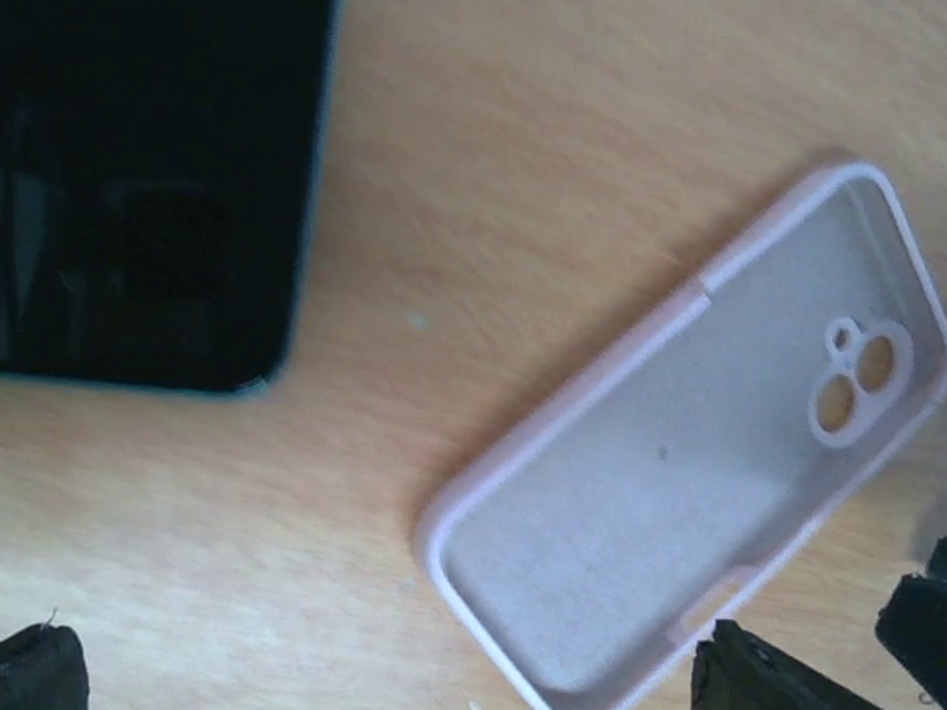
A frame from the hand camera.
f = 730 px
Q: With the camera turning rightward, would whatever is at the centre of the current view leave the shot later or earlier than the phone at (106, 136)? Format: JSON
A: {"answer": "later"}
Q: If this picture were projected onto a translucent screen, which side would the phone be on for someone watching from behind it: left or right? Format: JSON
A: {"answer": "right"}
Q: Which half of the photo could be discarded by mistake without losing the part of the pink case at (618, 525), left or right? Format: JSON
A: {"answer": "left"}
